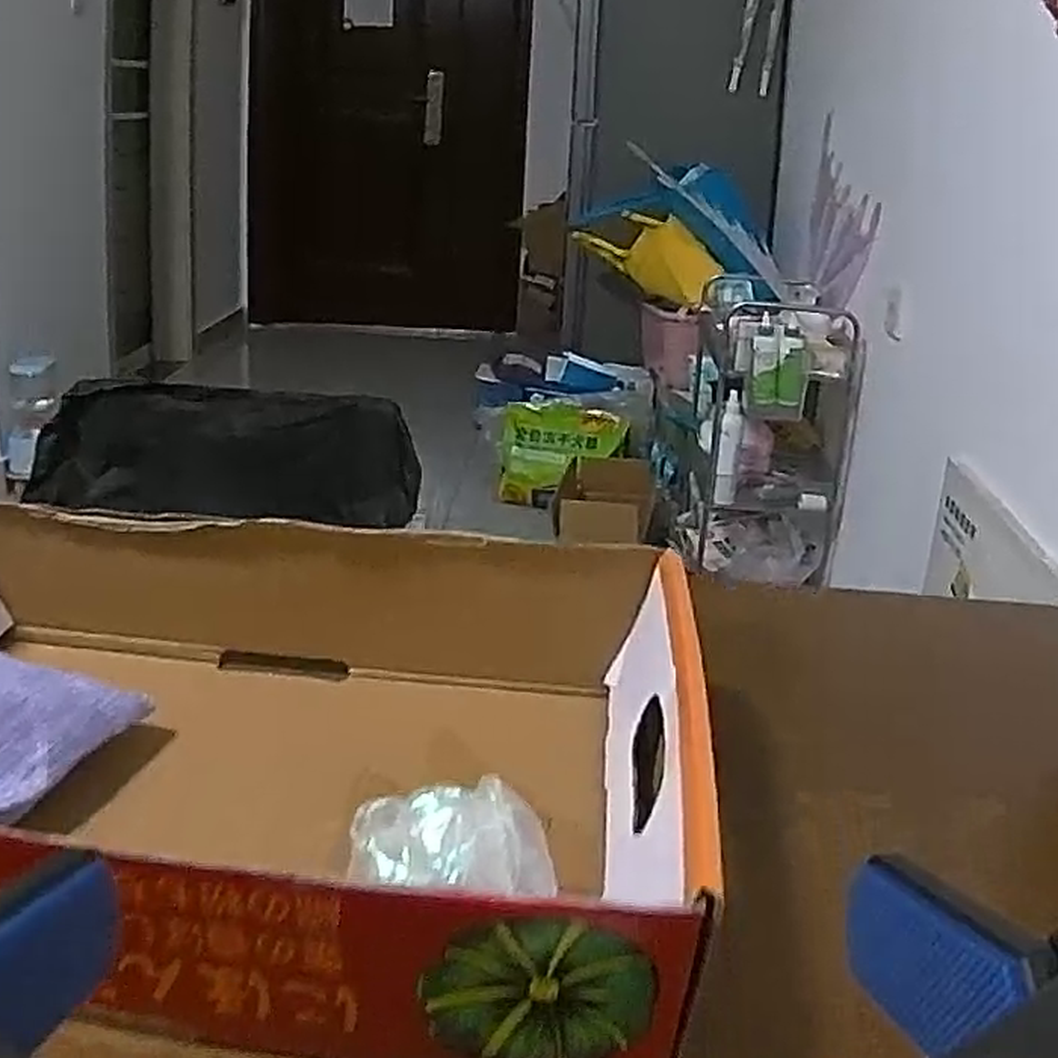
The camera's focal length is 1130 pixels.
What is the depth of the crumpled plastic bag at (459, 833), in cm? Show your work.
True size ≈ 5.5 cm
Endpoints: (351, 826), (545, 839)
Apparent size = √((545 - 351)² + (839 - 826)²) = 194 px
Distance from the camera = focal length · true size / apparent size = 1130 · 5.5 / 194 = 32.0 cm
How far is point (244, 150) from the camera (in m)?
4.479
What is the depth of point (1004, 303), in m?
1.284
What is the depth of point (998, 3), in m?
1.239
